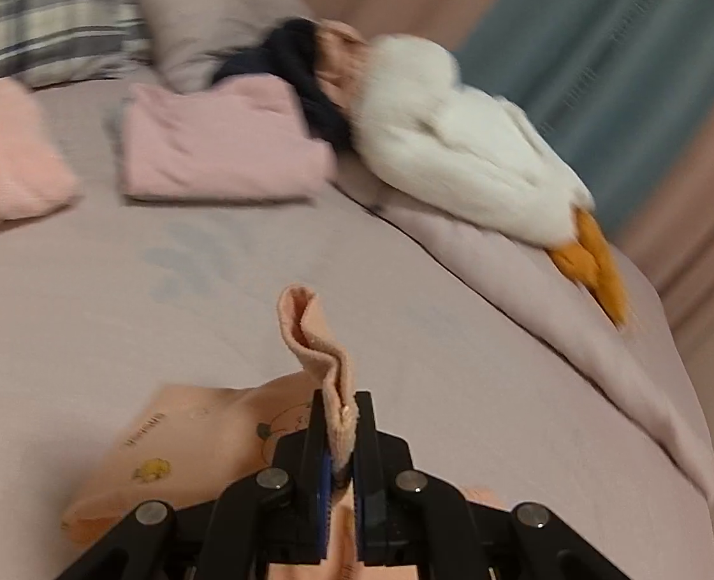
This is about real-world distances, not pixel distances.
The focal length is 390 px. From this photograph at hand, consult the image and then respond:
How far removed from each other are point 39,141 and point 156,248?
0.16 m

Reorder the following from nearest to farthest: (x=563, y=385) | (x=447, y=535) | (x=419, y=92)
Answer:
(x=447, y=535)
(x=419, y=92)
(x=563, y=385)

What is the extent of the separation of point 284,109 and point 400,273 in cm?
26.7

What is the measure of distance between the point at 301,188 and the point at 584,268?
595 mm

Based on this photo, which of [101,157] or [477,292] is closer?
[101,157]

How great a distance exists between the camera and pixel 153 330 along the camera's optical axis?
0.855 ft

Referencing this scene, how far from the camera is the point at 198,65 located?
528 mm

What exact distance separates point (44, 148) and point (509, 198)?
22.59 inches

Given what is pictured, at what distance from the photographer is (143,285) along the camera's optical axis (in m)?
0.28

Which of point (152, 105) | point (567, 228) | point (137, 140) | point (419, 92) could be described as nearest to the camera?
point (137, 140)

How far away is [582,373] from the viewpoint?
0.58m

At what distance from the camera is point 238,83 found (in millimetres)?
436

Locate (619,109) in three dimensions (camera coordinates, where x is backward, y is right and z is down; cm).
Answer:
(-95.5, 84.4, -58.8)

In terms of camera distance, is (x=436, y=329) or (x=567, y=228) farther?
(x=567, y=228)

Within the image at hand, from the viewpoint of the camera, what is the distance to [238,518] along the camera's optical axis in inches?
2.37

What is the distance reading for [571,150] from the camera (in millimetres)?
1085

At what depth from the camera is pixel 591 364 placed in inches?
21.72

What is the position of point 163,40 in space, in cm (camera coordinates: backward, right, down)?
(-50.8, -32.4, -43.0)

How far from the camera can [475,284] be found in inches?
22.31

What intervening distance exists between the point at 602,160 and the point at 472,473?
3.898 ft

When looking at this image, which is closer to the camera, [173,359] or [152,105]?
[173,359]

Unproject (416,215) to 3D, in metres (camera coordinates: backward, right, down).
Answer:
(-0.560, 0.087, -0.109)

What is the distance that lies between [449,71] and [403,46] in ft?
0.25
